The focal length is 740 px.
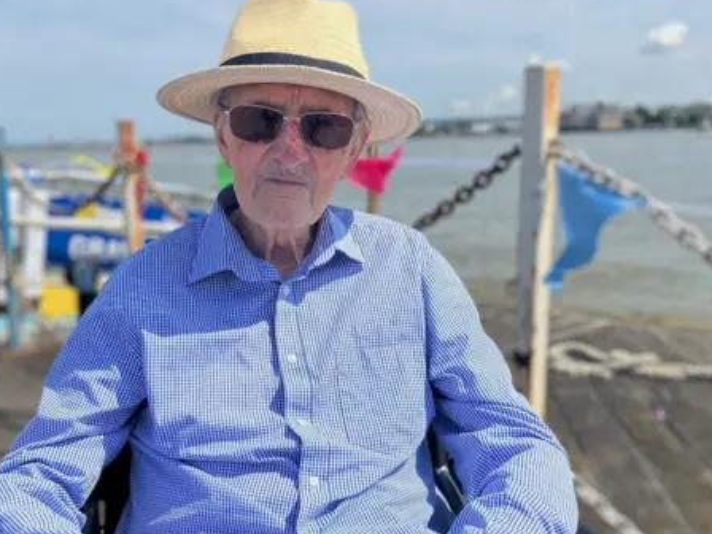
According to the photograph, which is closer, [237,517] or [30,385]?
[237,517]

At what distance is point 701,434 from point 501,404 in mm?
2466

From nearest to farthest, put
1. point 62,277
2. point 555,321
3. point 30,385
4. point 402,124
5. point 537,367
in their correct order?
point 402,124 → point 537,367 → point 30,385 → point 555,321 → point 62,277

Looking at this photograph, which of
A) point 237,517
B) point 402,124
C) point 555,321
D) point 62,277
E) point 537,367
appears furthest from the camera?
point 62,277

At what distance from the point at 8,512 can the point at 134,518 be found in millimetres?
300

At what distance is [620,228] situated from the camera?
1589cm

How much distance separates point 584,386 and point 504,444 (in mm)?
2855

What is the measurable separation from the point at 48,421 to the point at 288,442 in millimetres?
472

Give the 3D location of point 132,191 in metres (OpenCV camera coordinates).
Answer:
(-1.45, -0.49, 4.70)

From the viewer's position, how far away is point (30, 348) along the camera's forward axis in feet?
18.7

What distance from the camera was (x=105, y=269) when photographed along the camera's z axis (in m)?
8.86

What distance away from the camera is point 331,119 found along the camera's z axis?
5.20 feet

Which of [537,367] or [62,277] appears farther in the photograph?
[62,277]

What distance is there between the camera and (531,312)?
2982mm

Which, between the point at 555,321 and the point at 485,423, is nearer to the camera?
the point at 485,423

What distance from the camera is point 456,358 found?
5.26 ft

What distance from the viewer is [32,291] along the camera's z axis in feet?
27.7

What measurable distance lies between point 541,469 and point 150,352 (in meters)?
0.81

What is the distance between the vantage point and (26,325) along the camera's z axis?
6.72 m

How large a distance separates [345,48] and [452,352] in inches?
27.7

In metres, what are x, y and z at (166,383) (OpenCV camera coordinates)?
(-0.38, 0.24, 1.47)

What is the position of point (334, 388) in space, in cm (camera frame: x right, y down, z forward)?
(-5, 26, 155)

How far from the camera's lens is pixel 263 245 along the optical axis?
5.51 feet
